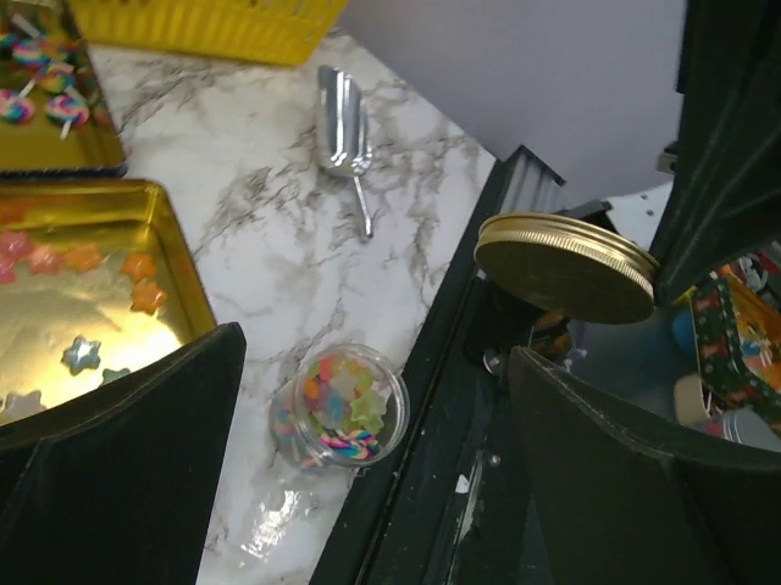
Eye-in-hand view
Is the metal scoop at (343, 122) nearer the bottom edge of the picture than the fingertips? No.
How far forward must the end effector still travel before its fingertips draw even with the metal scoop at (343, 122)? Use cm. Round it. Estimated 36 cm.
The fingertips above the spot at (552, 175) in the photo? No.
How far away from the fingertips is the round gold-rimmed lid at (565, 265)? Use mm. The gap is 93 mm.
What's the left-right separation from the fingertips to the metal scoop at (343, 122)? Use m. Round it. Roughly 0.04 m to the left.
